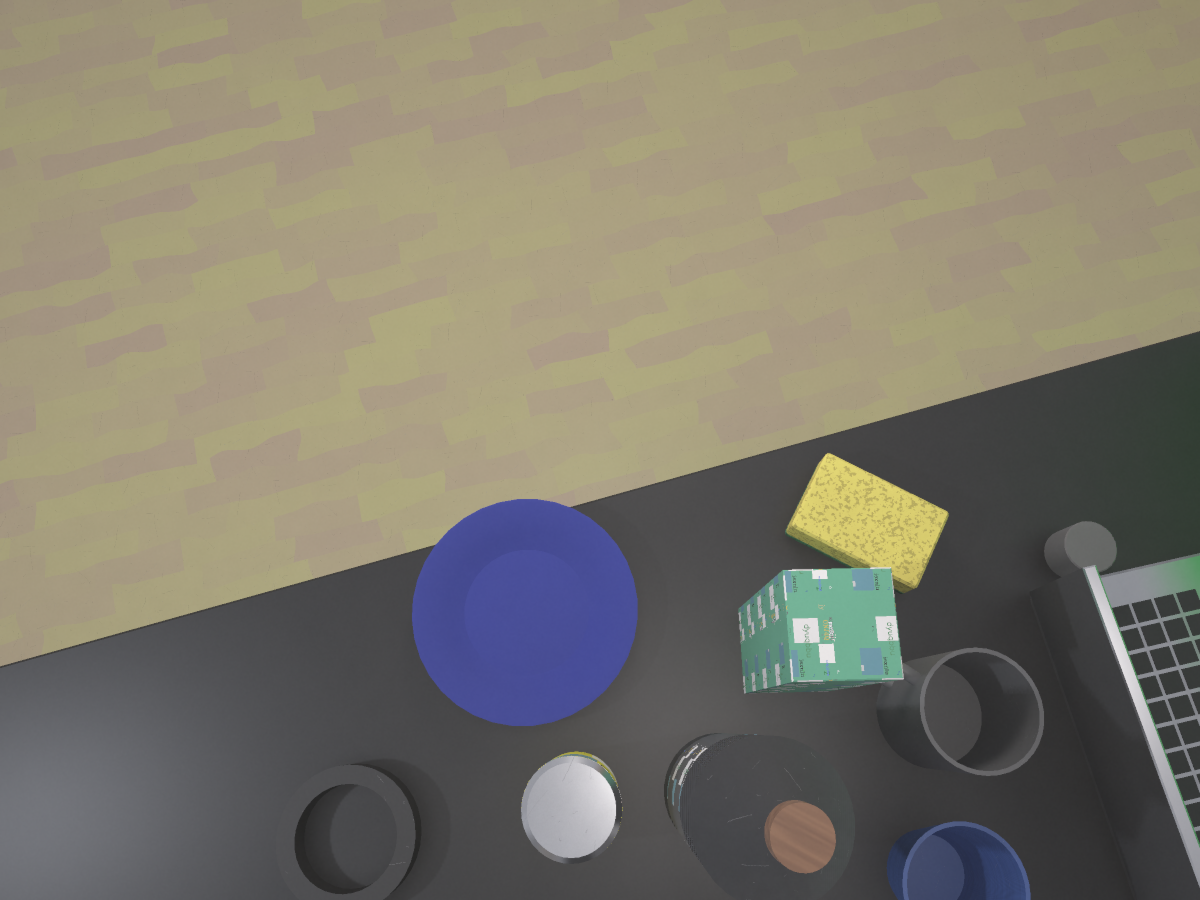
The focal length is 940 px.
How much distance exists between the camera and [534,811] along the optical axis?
0.608 metres

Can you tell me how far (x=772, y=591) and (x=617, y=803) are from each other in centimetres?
17.1

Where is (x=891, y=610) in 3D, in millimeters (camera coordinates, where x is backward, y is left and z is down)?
(-568, -176, 97)

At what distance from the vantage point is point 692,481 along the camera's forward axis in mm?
796

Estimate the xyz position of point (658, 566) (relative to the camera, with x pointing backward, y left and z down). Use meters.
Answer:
(-0.776, -0.048, 0.096)

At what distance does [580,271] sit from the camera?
1.862 m

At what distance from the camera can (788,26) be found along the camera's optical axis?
6.645 ft

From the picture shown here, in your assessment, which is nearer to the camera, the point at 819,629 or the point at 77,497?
the point at 819,629

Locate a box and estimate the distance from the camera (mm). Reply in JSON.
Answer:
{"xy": [821, 631], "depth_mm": 565}

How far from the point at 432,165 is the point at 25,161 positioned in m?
0.841

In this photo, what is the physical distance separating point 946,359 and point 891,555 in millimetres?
1178

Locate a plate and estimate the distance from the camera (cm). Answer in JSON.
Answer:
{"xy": [524, 612], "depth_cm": 76.2}

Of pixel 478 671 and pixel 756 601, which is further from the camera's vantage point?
pixel 478 671

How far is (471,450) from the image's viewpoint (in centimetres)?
175.7

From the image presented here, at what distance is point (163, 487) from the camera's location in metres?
1.739

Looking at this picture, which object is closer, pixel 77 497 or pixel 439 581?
pixel 439 581

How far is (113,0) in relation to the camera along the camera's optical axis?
2.050 m

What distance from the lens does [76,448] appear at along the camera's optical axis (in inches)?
69.32

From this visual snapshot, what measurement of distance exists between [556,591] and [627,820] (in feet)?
0.603
